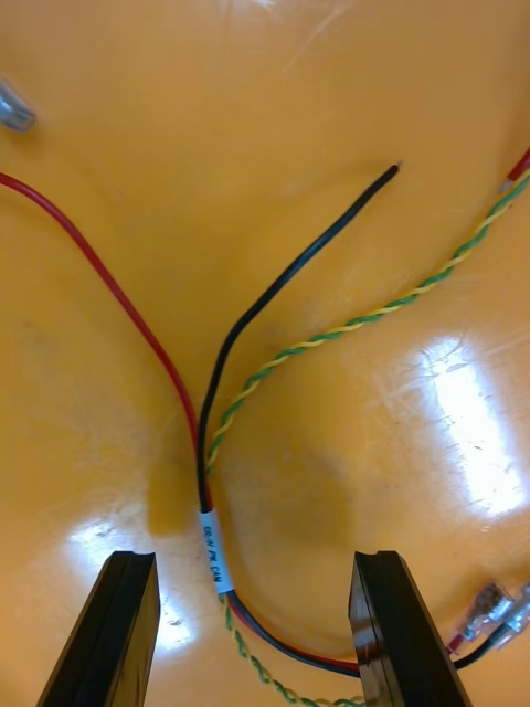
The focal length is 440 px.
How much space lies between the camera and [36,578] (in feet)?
0.387

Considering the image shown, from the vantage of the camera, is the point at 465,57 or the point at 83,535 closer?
the point at 465,57

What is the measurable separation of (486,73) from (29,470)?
133 millimetres

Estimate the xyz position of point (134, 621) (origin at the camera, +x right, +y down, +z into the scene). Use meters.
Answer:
(-0.023, 0.051, 0.082)

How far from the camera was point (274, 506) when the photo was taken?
0.365 feet

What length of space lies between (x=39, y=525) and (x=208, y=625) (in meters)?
0.055

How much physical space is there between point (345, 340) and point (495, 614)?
9.4 centimetres

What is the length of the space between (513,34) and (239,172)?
0.057 metres

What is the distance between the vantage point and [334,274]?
0.308 feet

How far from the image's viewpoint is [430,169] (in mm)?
88

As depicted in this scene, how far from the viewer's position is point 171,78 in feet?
0.271

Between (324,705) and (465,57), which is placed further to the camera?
(324,705)

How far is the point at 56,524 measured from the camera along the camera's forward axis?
0.113 m

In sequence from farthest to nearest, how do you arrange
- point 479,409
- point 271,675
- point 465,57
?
point 271,675
point 479,409
point 465,57

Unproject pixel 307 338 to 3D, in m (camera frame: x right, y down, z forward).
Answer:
(0.012, -0.003, 0.098)

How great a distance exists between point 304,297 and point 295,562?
7.2 cm

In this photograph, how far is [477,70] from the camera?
8.2 centimetres

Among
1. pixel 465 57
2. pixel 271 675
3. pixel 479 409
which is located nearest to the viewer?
pixel 465 57

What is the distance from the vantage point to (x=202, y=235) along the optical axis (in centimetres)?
9.1

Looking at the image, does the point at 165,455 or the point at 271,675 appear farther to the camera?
the point at 271,675

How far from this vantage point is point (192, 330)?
0.320 feet

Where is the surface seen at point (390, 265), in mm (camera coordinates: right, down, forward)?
(29, -19, 93)

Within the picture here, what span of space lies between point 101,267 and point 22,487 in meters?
0.060
